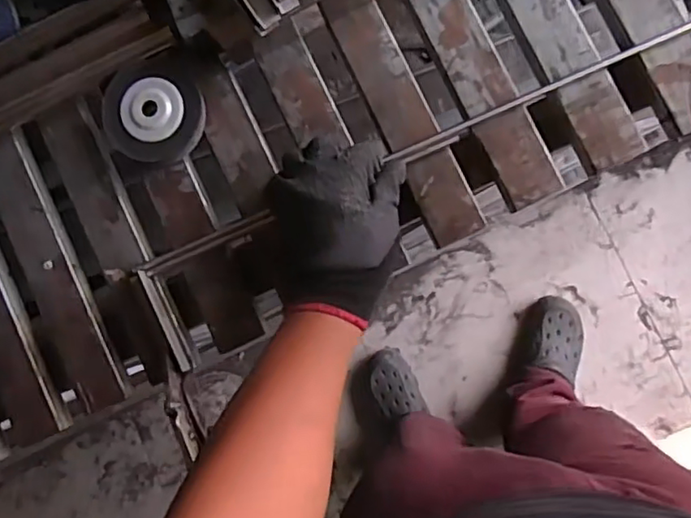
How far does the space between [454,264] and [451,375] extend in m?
0.254

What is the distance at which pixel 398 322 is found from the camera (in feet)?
4.638

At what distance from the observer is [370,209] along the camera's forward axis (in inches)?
19.81

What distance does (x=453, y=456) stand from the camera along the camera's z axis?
26.05 inches

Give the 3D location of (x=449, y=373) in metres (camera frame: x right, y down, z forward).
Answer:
(0.236, 0.263, 1.396)

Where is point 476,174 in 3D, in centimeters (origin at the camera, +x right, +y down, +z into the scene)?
(12.5, -8.1, 58.8)

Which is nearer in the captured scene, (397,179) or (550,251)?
(397,179)

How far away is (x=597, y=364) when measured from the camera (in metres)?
1.369

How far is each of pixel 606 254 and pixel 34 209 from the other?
1.189 m

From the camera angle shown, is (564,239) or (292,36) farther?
(564,239)

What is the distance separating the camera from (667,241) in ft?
4.448

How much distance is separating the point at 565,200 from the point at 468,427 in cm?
55.6

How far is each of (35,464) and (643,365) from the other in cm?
147.9

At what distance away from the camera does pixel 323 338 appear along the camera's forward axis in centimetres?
46.6

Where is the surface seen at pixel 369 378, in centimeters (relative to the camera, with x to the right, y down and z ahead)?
(5.4, 27.2, 137.8)

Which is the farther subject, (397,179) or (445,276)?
(445,276)

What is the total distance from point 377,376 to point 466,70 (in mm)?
911

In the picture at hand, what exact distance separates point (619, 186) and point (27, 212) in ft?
3.982

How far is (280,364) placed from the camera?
44.3cm

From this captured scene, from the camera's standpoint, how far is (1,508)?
1.416m

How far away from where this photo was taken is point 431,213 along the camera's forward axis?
0.559 meters
